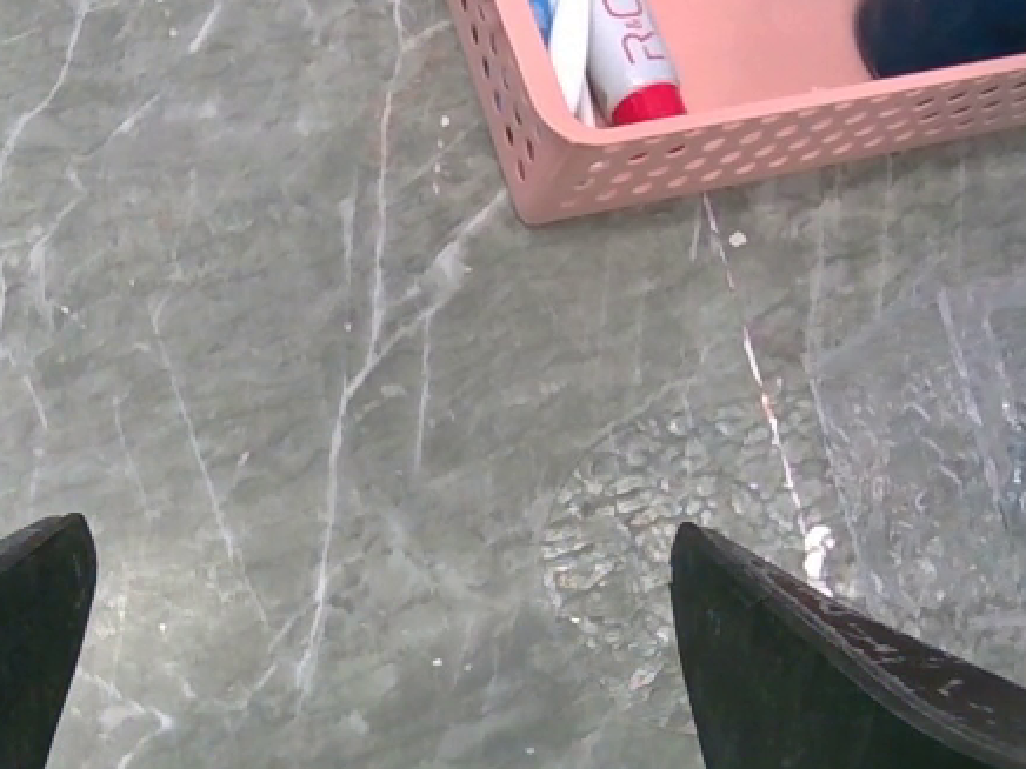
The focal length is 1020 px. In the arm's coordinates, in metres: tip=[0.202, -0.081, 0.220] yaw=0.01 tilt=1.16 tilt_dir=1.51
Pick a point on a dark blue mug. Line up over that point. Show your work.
Dark blue mug: pixel (980, 5)
Spot straight below the gripper: (293, 636)
Error right in the image: about 0.240 m
Error up in the image: about 0.232 m
Image right, in the arm's axes = (cos(yaw), sin(yaw)) = (cos(0.01), sin(0.01)) = (1.000, 0.010)
Image up, in the arm's axes = (-sin(yaw), cos(yaw)) = (-0.010, 1.000)
Move = error right * image right + error up * image up = 0.240 * (1.000, 0.010) + 0.232 * (-0.010, 1.000) = (0.238, 0.234) m
Target = tip + move = (0.202, -0.081) + (0.238, 0.234) = (0.440, 0.153) m
Distance to move = sqrt(0.238^2 + 0.234^2) = 0.334 m
Lined up already (within 0.02 m)? 0.334 >= 0.02, so no
